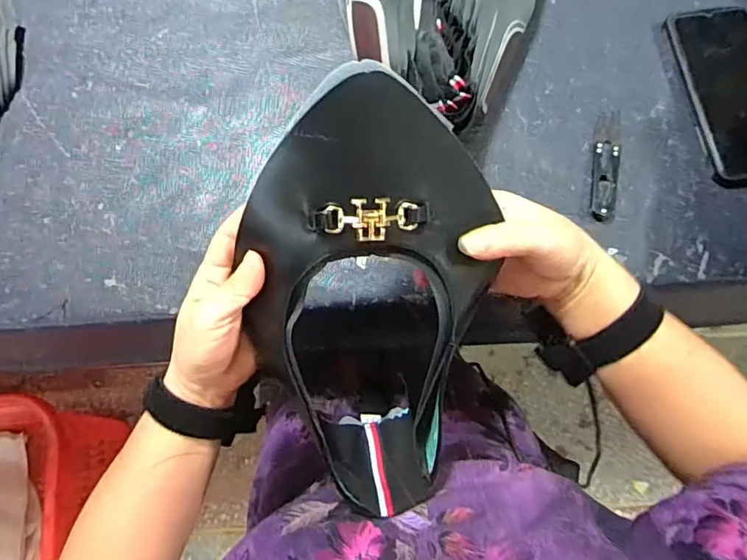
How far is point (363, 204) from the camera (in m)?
0.289
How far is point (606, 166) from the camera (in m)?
0.438
